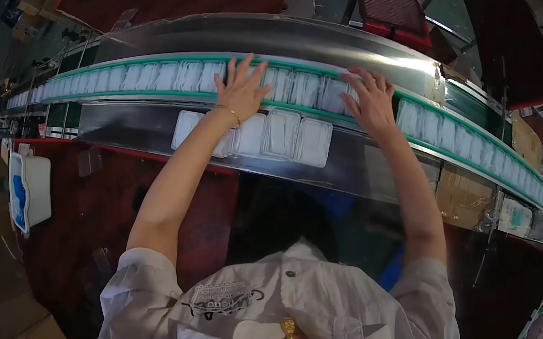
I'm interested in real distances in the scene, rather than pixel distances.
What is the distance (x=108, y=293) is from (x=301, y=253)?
36.3 cm

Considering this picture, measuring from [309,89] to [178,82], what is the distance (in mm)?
293

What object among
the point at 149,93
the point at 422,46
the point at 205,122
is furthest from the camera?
the point at 422,46

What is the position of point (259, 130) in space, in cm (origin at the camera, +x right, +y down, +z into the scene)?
(-2.3, -7.2, 40.5)

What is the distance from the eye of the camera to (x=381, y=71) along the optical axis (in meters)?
0.427

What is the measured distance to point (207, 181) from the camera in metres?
0.517

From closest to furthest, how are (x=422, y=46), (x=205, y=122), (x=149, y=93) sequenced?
(x=205, y=122)
(x=149, y=93)
(x=422, y=46)

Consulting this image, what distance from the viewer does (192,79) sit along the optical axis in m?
0.448

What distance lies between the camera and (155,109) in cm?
47.6

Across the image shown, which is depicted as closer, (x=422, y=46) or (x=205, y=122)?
(x=205, y=122)

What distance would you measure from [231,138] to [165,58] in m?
0.290

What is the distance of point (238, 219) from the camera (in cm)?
120.6

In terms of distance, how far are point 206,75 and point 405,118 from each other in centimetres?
43.6

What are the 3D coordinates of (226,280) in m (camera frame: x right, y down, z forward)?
(-0.055, 0.134, 0.242)

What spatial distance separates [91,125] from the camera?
1.654ft

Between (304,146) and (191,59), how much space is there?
0.327 metres

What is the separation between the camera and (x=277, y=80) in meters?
0.430

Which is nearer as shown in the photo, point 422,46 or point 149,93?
point 149,93

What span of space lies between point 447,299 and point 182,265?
58.7cm

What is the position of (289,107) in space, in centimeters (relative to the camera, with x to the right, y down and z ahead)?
(3.7, -12.2, 42.4)

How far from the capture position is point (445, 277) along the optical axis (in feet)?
0.629

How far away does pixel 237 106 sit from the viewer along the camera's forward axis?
341 millimetres
